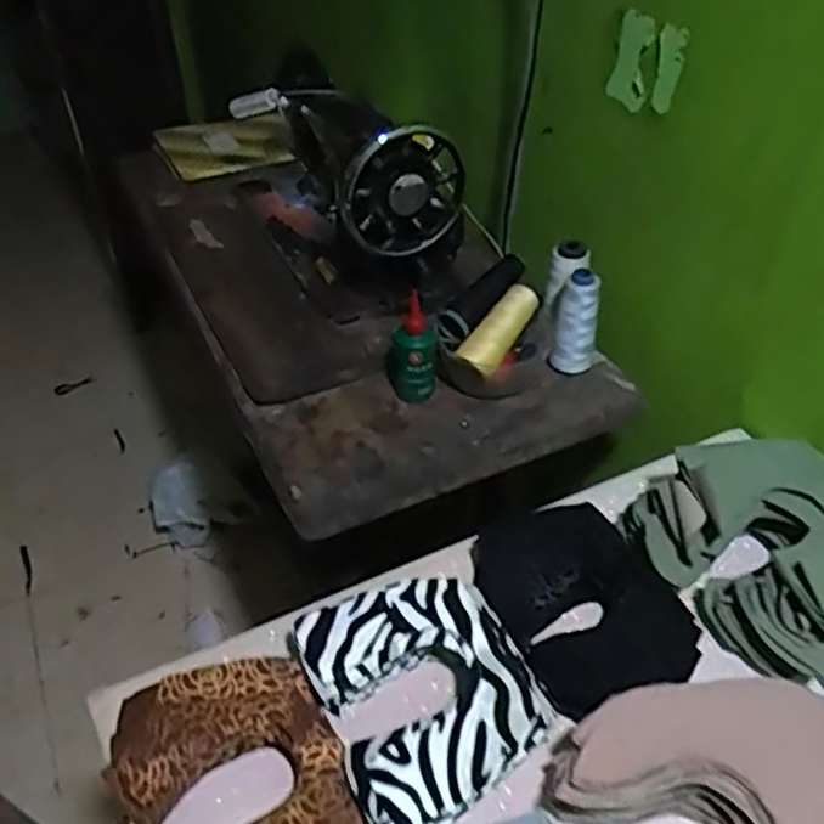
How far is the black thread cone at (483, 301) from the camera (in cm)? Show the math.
Opposite edges: (517, 256), (440, 340)
Real size ≈ 11.9 cm
Size in the image = √((517 - 440)² + (340 - 256)²) = 114 px
Focal length ≈ 790 px
Distance from the camera = focal length × real size / size in the image = 790 × 11.9 / 114 = 82.5 cm
